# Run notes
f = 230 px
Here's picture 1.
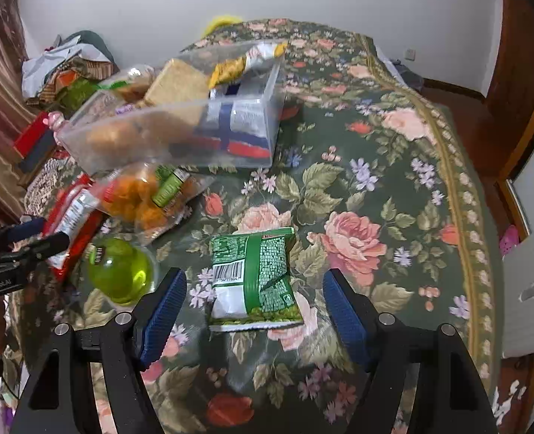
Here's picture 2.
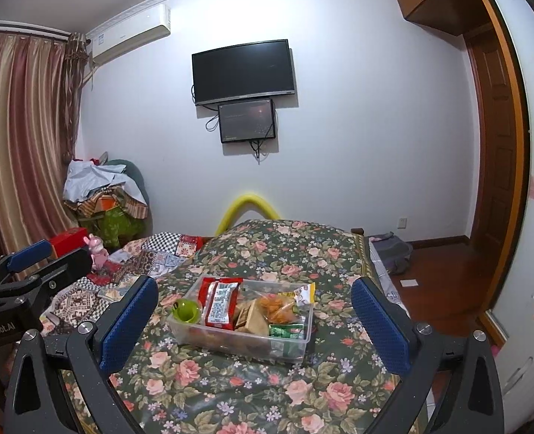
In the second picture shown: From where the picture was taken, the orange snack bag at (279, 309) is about 37.8 cm away.
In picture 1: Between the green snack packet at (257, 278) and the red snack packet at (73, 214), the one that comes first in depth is the green snack packet.
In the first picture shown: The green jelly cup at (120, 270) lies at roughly 13.4 cm from the camera.
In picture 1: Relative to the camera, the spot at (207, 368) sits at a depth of 11.6 cm.
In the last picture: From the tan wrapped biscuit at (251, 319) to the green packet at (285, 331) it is 6.3 cm.
